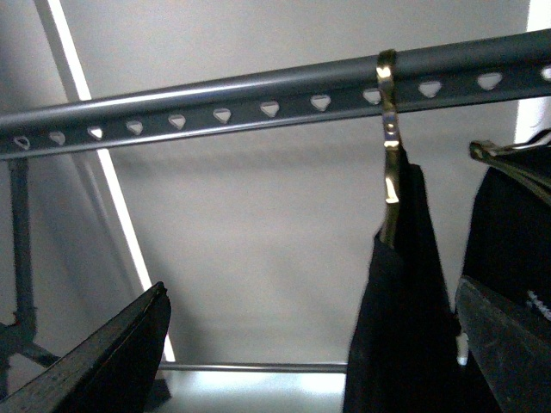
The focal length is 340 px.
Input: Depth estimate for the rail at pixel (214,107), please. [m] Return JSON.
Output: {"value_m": 0.361}
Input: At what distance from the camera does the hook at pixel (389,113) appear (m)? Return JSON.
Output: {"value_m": 0.318}
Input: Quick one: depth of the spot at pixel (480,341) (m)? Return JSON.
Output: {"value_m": 0.086}
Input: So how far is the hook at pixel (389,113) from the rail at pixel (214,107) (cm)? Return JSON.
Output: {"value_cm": 17.6}
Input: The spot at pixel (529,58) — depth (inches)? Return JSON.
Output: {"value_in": 11.3}
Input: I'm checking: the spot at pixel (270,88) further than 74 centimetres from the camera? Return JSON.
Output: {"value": false}
